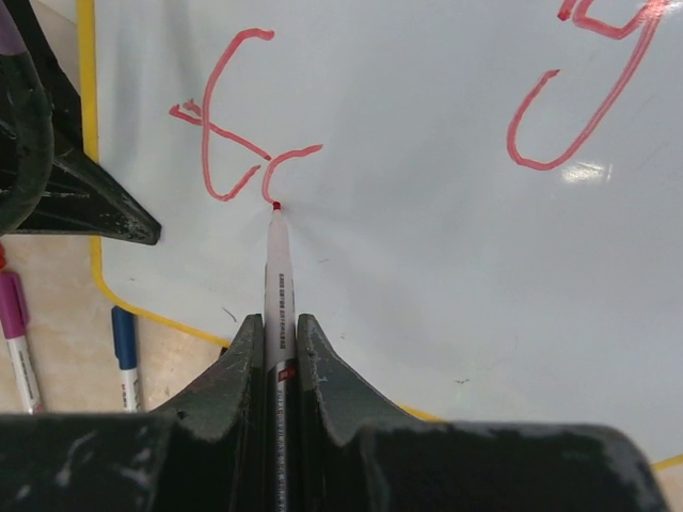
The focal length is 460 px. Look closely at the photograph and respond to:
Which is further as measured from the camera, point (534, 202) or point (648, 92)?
point (534, 202)

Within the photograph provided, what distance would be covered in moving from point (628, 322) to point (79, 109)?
0.828 ft

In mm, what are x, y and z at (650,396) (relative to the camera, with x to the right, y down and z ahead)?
(152, 70, 242)

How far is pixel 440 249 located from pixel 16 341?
255mm

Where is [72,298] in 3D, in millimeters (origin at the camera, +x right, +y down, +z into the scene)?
(-171, 27, 276)

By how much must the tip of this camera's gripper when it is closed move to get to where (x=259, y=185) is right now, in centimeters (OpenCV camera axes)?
(-1.5, -5.0, 3.7)

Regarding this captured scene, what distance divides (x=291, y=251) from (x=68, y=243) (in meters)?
0.162

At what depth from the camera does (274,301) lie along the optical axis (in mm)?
141

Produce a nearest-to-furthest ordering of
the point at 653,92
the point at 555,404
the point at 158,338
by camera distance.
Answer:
the point at 653,92 → the point at 555,404 → the point at 158,338

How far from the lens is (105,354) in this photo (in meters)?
0.280

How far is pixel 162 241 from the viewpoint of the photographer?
21.8cm

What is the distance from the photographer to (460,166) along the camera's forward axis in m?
0.166

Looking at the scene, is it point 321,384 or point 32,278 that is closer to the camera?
point 321,384

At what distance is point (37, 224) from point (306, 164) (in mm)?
126

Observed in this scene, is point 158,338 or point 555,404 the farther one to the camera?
point 158,338

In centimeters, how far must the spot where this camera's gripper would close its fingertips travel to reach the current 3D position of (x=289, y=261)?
2.6

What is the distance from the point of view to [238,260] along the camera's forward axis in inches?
8.63

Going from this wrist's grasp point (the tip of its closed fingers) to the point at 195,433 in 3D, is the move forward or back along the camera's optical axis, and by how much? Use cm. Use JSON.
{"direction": "back", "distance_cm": 11.3}

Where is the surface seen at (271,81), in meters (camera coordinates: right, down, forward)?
(-0.024, -0.058, 0.153)

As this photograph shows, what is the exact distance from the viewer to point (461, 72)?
14.3 centimetres

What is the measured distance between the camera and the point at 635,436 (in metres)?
0.272

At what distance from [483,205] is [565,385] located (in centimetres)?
12.9

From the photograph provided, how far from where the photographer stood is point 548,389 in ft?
0.831

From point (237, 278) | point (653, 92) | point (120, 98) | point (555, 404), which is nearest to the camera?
point (653, 92)

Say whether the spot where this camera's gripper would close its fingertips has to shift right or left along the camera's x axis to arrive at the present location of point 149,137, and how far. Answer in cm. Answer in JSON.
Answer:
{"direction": "left", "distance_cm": 5.8}

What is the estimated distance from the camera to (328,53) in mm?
144

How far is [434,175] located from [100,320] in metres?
0.227
